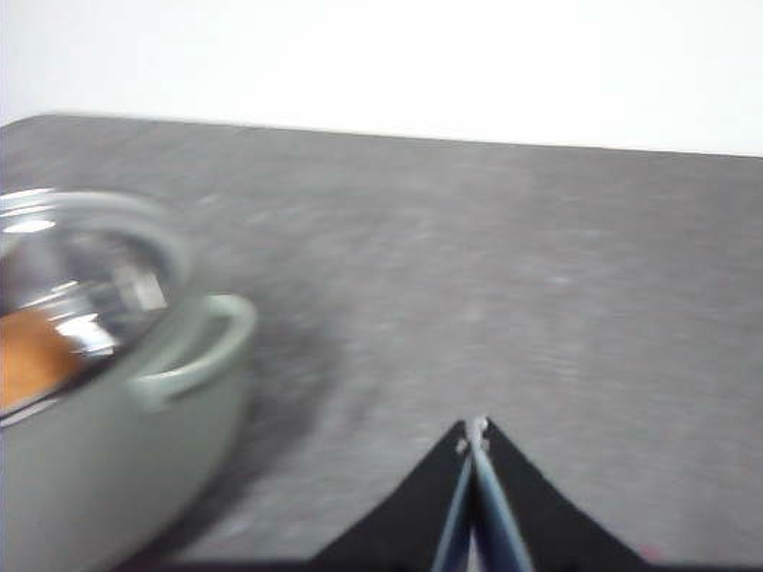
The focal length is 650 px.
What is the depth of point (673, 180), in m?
0.705
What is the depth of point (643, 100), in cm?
74.1
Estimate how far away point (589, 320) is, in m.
0.528
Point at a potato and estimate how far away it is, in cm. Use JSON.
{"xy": [31, 360], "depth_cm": 36.7}
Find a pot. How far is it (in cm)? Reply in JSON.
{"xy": [100, 429], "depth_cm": 31.3}
